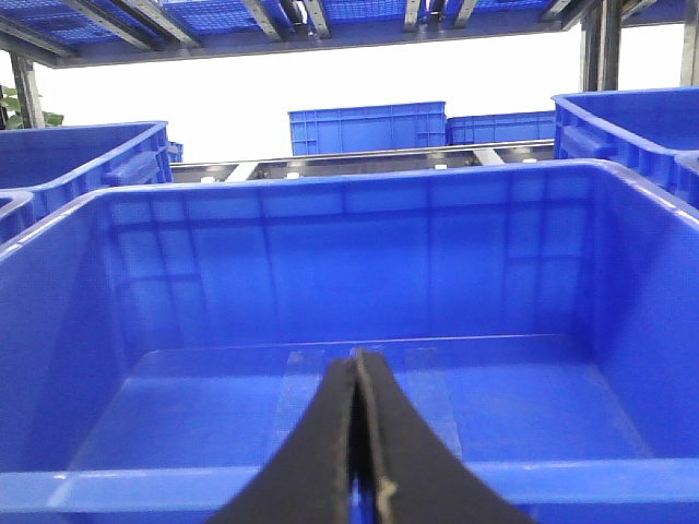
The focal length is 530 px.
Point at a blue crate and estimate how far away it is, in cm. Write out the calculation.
Position in the image: (401, 126)
Endpoints: (290, 133), (445, 123)
Apparent size = √((445 − 290)² + (133 − 123)²) = 155 px
Actual size ≈ 38.6 cm
Depth = focal length × actual size ÷ apparent size = 530 × 38.6 ÷ 155 = 132.0 cm
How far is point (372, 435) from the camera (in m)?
0.083
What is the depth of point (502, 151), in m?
1.021
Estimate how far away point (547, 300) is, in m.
0.457
